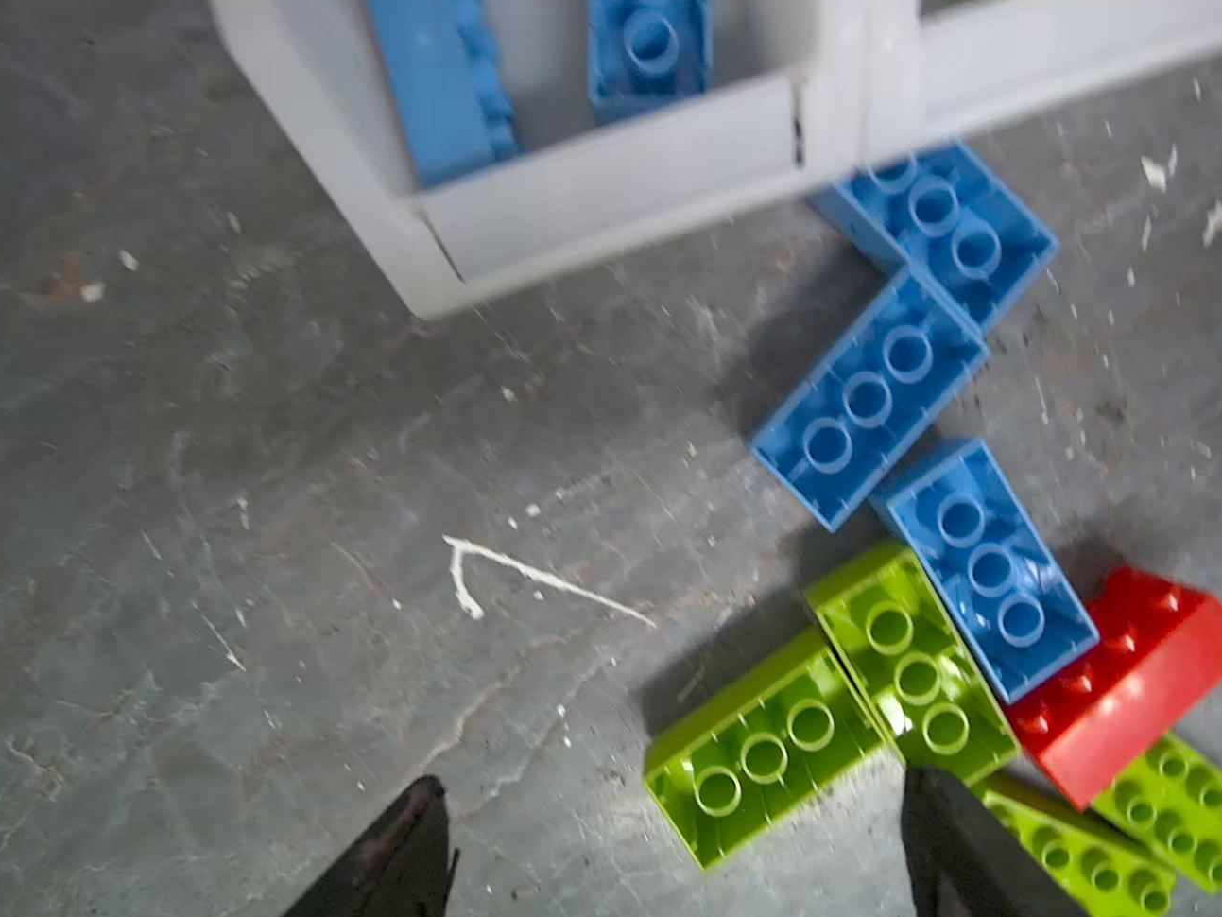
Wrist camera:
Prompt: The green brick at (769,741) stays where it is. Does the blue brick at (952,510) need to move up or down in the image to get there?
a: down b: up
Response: a

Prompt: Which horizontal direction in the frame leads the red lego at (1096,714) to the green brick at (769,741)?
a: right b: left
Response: b

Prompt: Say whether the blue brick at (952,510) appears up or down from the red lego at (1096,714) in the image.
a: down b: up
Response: b

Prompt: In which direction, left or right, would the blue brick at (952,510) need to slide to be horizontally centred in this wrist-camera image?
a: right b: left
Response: b

